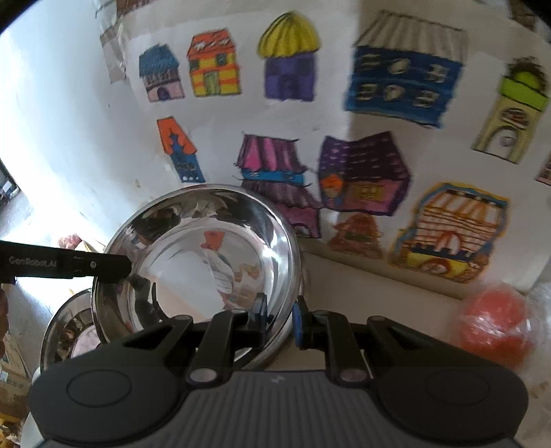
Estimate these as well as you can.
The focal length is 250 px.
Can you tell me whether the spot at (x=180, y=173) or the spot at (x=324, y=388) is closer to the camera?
The spot at (x=324, y=388)
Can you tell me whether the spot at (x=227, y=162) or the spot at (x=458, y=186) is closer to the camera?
The spot at (x=458, y=186)
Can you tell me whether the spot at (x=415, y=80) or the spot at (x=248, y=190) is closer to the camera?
The spot at (x=415, y=80)
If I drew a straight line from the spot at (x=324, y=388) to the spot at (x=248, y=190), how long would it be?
About 0.165 m
